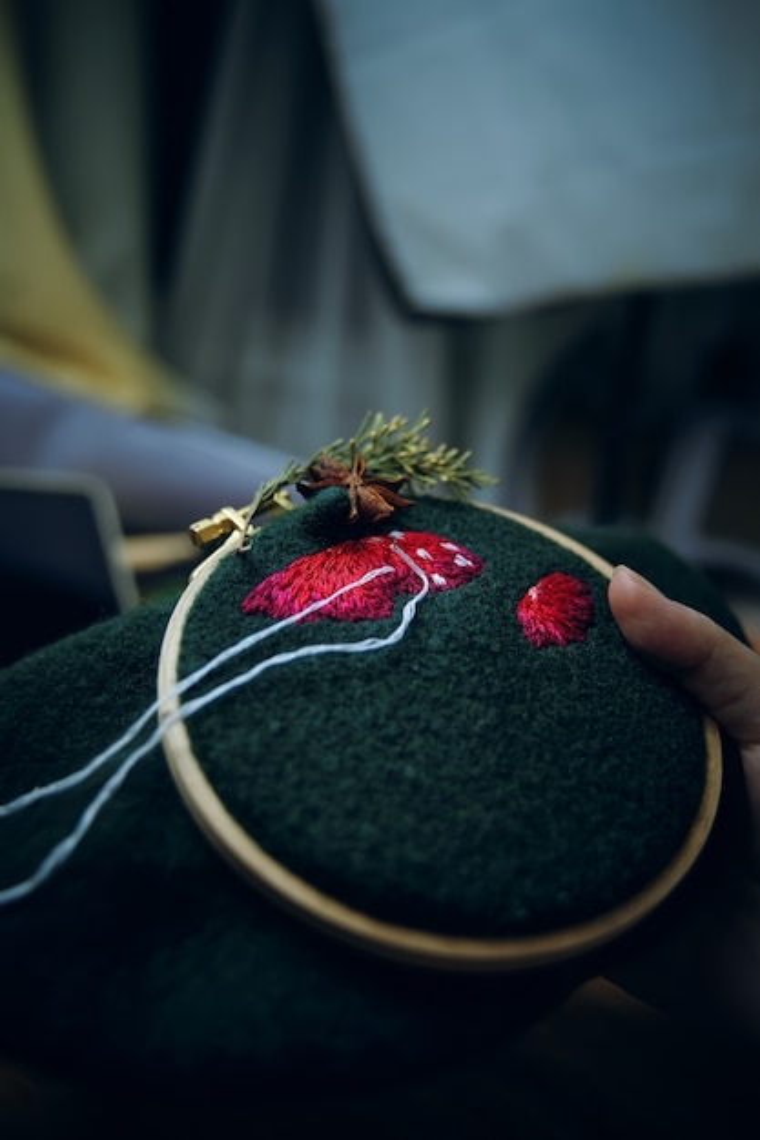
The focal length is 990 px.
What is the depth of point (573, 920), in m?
0.27
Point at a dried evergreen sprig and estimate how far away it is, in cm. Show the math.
Location: (383, 463)
Edges: (259, 487), (471, 454)
Apparent span = √((471 − 259)² + (487 − 454)²) = 215 px
Actual span ≈ 7.8 cm
Distance = focal length × actual span ÷ apparent span = 990 × 7.8 ÷ 215 = 35.9 cm
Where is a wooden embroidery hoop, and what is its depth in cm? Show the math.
Location: (361, 922)
Edges: (170, 763), (651, 911)
Apparent span = √((651 − 170)² + (911 − 763)²) = 503 px
Actual span ≈ 13.5 cm
Distance = focal length × actual span ÷ apparent span = 990 × 13.5 ÷ 503 = 26.6 cm
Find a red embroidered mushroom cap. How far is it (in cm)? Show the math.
Location: (354, 567)
Edges: (243, 601), (480, 558)
Apparent span = √((480 − 243)² + (601 − 558)²) = 241 px
Actual span ≈ 7.9 cm
Distance = focal length × actual span ÷ apparent span = 990 × 7.9 ÷ 241 = 32.5 cm
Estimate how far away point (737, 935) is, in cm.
34.4
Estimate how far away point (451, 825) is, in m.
0.28
